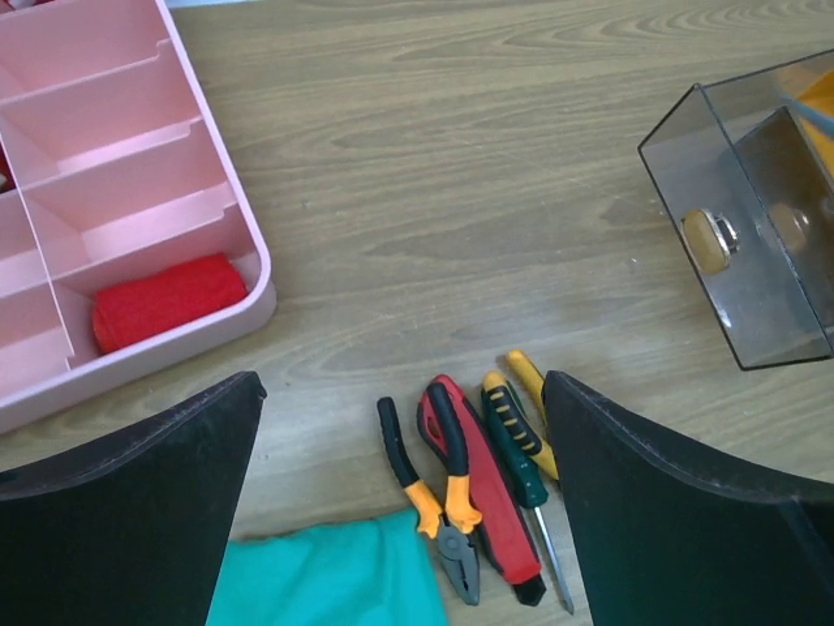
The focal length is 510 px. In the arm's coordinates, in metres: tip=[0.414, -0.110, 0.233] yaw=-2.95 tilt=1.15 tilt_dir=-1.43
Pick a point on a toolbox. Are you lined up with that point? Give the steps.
Toolbox: pixel (736, 163)
Where the gripper would land if lowered straight down: (374, 428)
Offset right in the picture ~ 0.180 m
Offset up in the picture ~ 0.126 m
Picture right, in the arm's axes = (cos(yaw), sin(yaw)) = (cos(-2.95), sin(-2.95)) = (-0.982, -0.190)
Picture up, in the arm's axes = (-sin(yaw), cos(yaw)) = (0.190, -0.982)
Move = offset right * picture right + offset up * picture up = 0.180 * (-0.982, -0.190) + 0.126 * (0.190, -0.982) = (-0.153, -0.158) m
New position = tip + move = (0.414, -0.110) + (-0.153, -0.158) = (0.261, -0.268) m
Length of the move = sqrt((-0.153)**2 + (-0.158)**2) = 0.220 m
Lined up (within 0.02 m)? 0.220 >= 0.02, so no
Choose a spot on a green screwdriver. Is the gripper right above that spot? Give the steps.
Green screwdriver: pixel (528, 488)
Where the gripper would land if lowered straight down: (374, 428)
Offset right in the picture ~ 0.101 m
Offset up in the picture ~ -0.040 m
Picture right, in the arm's axes = (cos(yaw), sin(yaw)) = (cos(-2.95), sin(-2.95)) = (-0.982, -0.190)
Picture up, in the arm's axes = (-sin(yaw), cos(yaw)) = (0.190, -0.982)
Move = offset right * picture right + offset up * picture up = 0.101 * (-0.982, -0.190) + (-0.040) * (0.190, -0.982) = (-0.107, 0.020) m
New position = tip + move = (0.414, -0.110) + (-0.107, 0.020) = (0.307, -0.090) m
Length of the move = sqrt((-0.107)**2 + 0.020**2) = 0.109 m
Lined up (within 0.02 m)? 0.109 >= 0.02, so no
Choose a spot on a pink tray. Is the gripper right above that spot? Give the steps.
Pink tray: pixel (128, 192)
Where the gripper would land if lowered straight down: (374, 428)
Offset right in the picture ~ -0.168 m
Offset up in the picture ~ 0.151 m
Picture right, in the arm's axes = (cos(yaw), sin(yaw)) = (cos(-2.95), sin(-2.95)) = (-0.982, -0.190)
Picture up, in the arm's axes = (-sin(yaw), cos(yaw)) = (0.190, -0.982)
Move = offset right * picture right + offset up * picture up = -0.168 * (-0.982, -0.190) + 0.151 * (0.190, -0.982) = (0.194, -0.116) m
New position = tip + move = (0.414, -0.110) + (0.194, -0.116) = (0.608, -0.226) m
Length of the move = sqrt(0.194**2 + (-0.116)**2) = 0.226 m
Lined up (within 0.02 m)? 0.226 >= 0.02, so no
